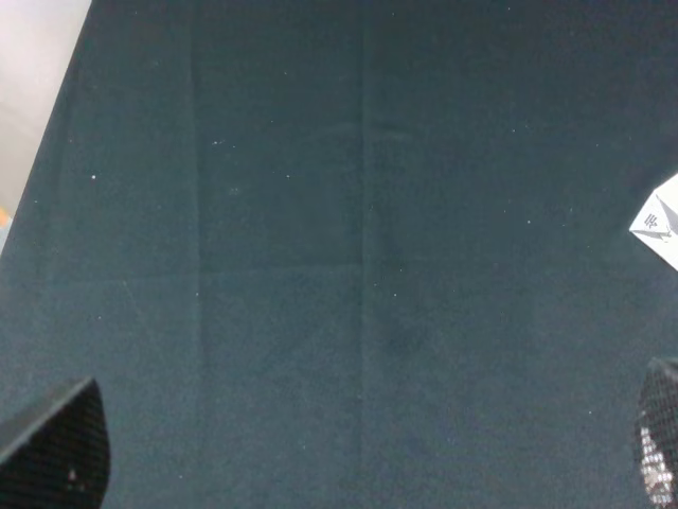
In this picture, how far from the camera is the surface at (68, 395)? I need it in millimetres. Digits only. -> 94
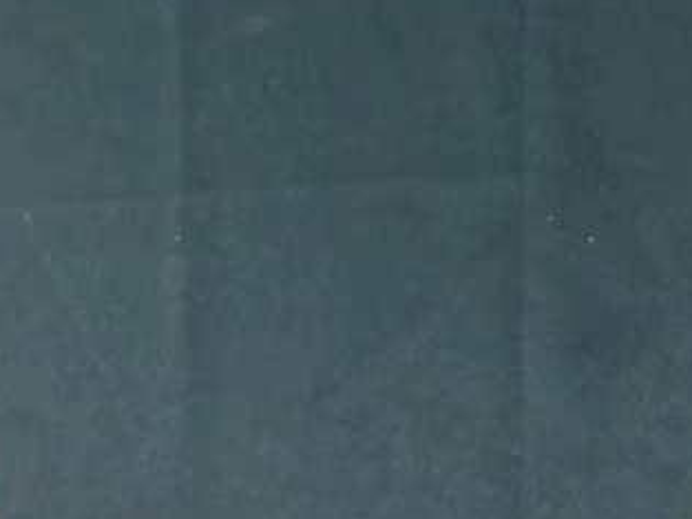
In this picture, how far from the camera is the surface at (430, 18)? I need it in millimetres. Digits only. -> 402
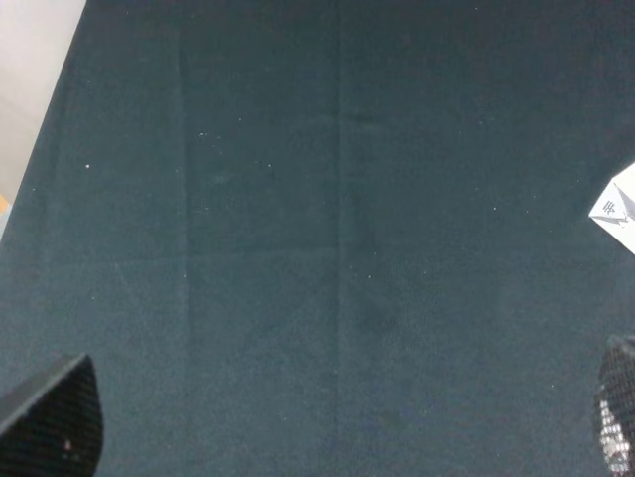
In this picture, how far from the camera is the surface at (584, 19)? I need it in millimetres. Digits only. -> 478
